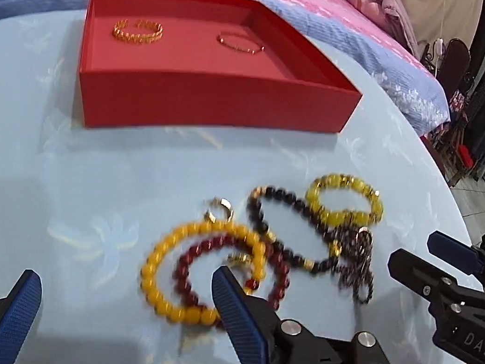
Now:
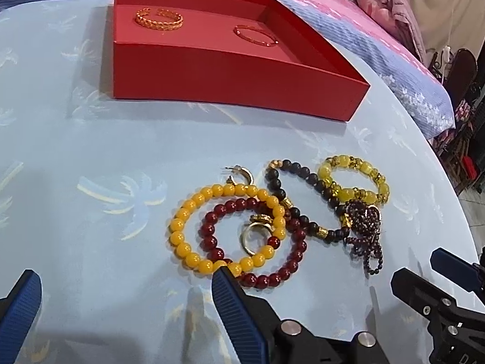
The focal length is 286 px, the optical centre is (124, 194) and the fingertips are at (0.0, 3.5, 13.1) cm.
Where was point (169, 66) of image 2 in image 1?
[141, 92]
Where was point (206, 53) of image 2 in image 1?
[181, 75]
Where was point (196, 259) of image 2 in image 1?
[168, 307]
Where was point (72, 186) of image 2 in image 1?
[42, 229]
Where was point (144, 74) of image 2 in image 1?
[116, 102]
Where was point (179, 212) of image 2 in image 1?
[151, 255]
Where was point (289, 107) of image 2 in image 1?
[275, 124]
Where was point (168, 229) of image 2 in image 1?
[140, 274]
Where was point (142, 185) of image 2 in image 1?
[114, 227]
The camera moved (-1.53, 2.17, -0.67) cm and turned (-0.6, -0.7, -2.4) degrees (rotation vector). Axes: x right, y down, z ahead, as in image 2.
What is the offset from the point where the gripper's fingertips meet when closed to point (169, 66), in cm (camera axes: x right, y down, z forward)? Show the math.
In image 1: (141, 92)
Lens distortion: too large to triangulate
Estimated depth ≈ 18.4 cm
Right of the camera ≈ 3.2 cm
Down from the camera ≈ -8.9 cm
From the fingertips = (right, down, depth) − fingertips = (3.2, -8.9, 18.4) − (0.0, 3.5, 13.1) = (3.2, -12.4, 5.3) cm
Would closing now pinch that exact spot? no
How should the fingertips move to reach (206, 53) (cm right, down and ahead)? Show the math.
In image 1: (181, 75)
Lens distortion: too large to triangulate
Estimated depth ≈ 17.4 cm
Right of the camera ≈ 5.7 cm
Down from the camera ≈ -9.7 cm
From the fingertips = (right, down, depth) − fingertips = (5.7, -9.7, 17.4) − (0.0, 3.5, 13.1) = (5.7, -13.2, 4.3) cm
Would closing now pinch that exact spot? no
